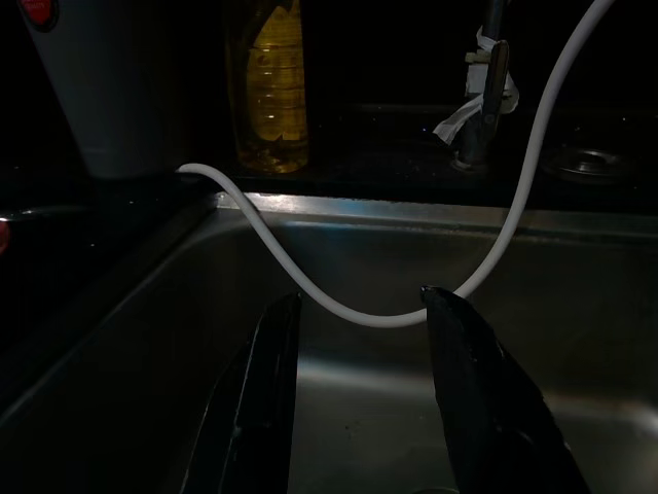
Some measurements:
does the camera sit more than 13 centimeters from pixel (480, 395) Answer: no
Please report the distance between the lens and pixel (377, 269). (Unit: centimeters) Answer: 39.2
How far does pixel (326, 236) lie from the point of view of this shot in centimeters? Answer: 38.7
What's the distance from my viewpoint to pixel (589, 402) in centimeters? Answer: 39.8
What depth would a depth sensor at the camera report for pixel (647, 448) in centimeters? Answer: 36.9
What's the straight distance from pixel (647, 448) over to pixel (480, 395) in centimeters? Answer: 42.6
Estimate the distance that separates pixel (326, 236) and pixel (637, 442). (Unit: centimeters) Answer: 33.9
